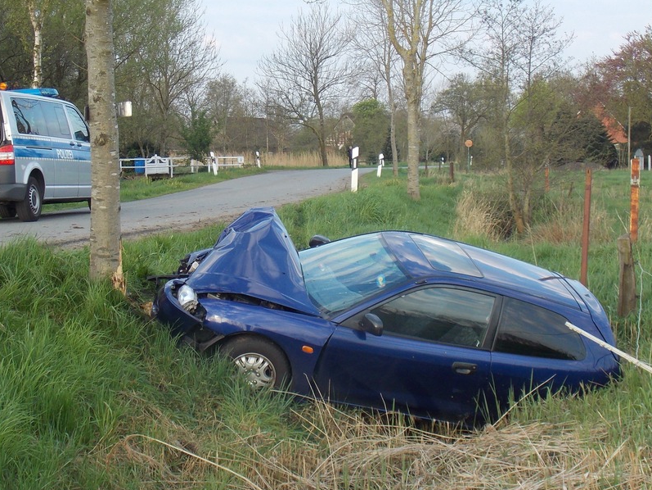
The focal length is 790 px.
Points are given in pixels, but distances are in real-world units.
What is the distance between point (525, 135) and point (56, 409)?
53.1 ft

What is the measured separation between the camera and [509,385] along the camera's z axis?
18.8 feet

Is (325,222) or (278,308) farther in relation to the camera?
(325,222)

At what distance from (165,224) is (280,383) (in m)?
6.72

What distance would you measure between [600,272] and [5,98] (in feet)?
29.0

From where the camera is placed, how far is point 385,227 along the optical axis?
13439 mm

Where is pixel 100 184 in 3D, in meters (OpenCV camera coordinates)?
(-2.03, -0.54, 7.09)

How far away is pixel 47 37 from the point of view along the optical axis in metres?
28.2

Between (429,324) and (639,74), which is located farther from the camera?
(639,74)

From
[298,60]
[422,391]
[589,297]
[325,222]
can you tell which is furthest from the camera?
[298,60]

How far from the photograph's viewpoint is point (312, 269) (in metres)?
6.73

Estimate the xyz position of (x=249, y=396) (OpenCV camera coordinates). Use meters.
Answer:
(-0.53, 1.05, 5.47)

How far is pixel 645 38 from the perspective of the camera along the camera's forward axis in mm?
55619

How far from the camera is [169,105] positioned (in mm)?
42487

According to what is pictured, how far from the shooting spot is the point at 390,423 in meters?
5.63

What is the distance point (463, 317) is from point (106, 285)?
3.04 metres

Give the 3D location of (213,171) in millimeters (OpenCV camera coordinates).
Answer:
(-4783, -3116, 33786)

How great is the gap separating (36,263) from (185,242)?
2663 millimetres

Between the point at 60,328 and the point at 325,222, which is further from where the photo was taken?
the point at 325,222

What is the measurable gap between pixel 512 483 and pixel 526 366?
1.58 meters

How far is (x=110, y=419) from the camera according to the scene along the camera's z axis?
15.8 feet

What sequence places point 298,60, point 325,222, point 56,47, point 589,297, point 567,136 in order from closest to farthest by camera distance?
1. point 589,297
2. point 325,222
3. point 567,136
4. point 56,47
5. point 298,60

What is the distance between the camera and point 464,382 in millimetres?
5668
